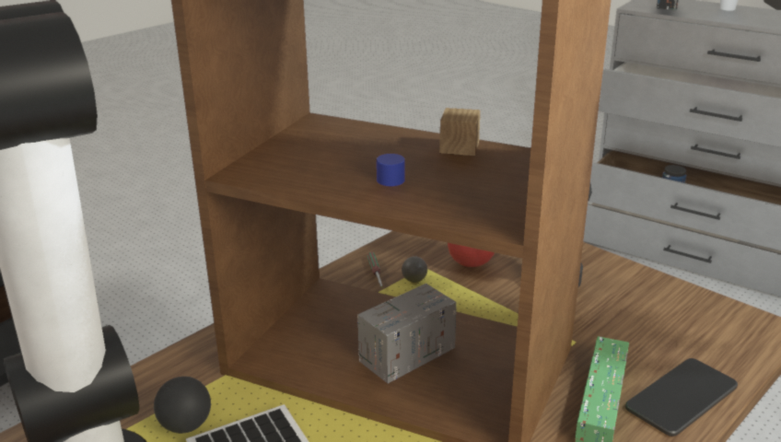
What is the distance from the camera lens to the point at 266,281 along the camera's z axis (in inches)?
46.42

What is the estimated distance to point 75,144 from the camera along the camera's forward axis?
3825 millimetres

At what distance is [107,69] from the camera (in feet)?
15.892

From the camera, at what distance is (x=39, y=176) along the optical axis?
0.690m

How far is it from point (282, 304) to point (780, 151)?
194.6cm

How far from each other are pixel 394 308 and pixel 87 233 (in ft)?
7.372

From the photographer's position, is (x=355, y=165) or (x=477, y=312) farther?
(x=477, y=312)

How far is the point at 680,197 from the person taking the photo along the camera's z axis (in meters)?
2.667

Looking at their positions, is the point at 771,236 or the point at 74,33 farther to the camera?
the point at 771,236

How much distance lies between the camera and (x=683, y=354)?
1.170 metres

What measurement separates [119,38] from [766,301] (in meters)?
4.386

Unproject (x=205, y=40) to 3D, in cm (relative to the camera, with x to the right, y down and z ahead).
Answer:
(-21.3, -20.9, 94.6)

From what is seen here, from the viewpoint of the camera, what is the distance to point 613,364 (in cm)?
109.2

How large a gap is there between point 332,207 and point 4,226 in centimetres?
34.8

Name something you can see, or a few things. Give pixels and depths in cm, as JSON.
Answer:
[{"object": "ball", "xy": [182, 404], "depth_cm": 99.7}]

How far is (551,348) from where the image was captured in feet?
3.385

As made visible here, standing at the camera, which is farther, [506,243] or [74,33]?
[506,243]

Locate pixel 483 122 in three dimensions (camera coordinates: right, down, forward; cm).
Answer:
(45.9, -48.6, 402.9)
